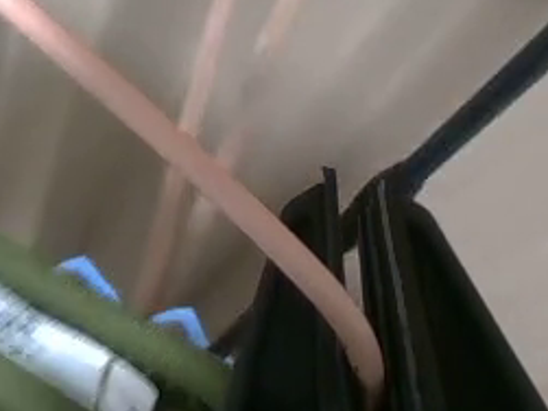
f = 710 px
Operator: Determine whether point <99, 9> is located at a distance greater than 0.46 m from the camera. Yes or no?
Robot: yes
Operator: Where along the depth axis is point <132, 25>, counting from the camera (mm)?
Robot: 800 mm
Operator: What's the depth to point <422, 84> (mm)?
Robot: 814 mm
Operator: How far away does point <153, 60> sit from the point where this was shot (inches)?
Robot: 32.9 in
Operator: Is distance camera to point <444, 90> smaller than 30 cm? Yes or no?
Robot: no
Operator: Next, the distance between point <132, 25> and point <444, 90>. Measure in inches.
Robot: 14.2 in
